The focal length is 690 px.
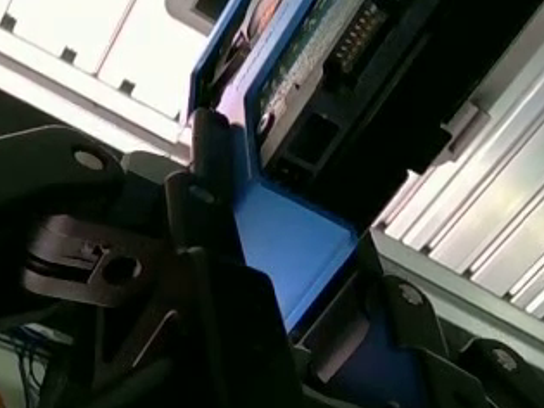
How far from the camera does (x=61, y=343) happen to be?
4.161 feet

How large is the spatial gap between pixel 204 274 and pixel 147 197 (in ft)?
0.094

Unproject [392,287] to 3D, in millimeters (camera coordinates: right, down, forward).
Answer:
(22, 16, 129)

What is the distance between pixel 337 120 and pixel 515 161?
1.219 feet

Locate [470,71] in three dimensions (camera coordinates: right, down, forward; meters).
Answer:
(0.034, -0.023, 0.123)

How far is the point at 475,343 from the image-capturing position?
0.128 meters

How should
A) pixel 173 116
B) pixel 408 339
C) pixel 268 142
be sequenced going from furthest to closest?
pixel 173 116, pixel 268 142, pixel 408 339

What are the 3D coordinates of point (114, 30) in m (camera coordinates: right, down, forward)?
(-0.095, -0.104, 0.410)

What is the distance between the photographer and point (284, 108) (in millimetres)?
141

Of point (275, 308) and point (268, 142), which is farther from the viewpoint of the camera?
point (268, 142)

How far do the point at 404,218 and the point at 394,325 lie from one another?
0.374 metres

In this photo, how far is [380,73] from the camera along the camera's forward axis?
0.411 ft

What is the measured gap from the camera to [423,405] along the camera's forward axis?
0.095 meters

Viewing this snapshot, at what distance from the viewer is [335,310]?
13.5 cm

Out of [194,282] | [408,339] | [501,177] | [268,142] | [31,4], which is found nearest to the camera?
[194,282]

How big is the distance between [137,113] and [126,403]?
37.6cm

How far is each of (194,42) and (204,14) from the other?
4.7 cm

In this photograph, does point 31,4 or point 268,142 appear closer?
point 268,142

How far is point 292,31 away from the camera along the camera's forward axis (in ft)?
0.528

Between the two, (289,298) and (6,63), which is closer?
(289,298)

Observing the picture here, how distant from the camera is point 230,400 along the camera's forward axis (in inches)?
2.96

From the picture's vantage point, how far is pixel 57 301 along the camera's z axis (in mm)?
106

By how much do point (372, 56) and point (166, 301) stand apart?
0.193ft
